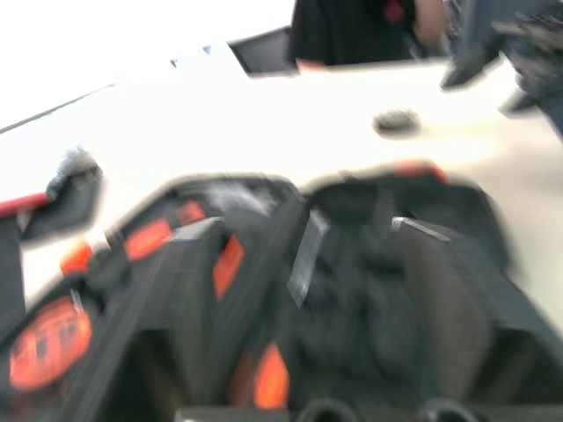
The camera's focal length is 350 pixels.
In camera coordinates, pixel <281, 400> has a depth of 15.2 cm.
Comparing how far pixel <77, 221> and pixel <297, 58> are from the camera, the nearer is pixel <77, 221>.
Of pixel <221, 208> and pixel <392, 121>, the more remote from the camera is pixel <392, 121>.
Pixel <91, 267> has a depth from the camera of 24.3 cm.
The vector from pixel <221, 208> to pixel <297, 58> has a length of 74.6 cm.
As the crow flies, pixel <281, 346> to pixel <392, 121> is 33.7 cm.
